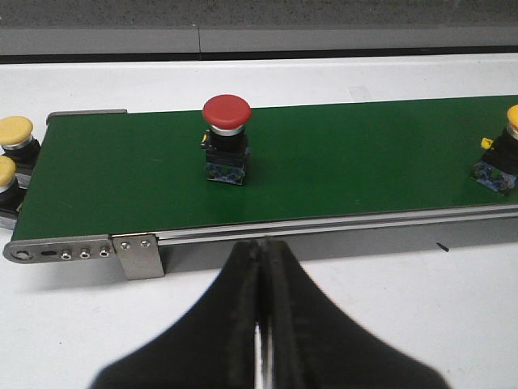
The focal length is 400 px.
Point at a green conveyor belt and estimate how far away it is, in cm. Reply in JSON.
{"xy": [116, 173], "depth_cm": 36.0}
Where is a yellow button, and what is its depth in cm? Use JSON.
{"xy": [14, 127], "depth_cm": 38.3}
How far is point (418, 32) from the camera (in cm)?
62.1
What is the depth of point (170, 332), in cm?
6.6
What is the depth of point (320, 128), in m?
0.42
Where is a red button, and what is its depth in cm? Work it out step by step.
Pixel: (225, 111)
Opposite edges: (207, 101), (246, 121)
Size in the image = sqrt((246 - 207)^2 + (121 - 101)^2) = 44 px
True size ≈ 3.6 cm
Depth = focal length * true size / size in the image = 400 * 3.6 / 44 = 32.7 cm
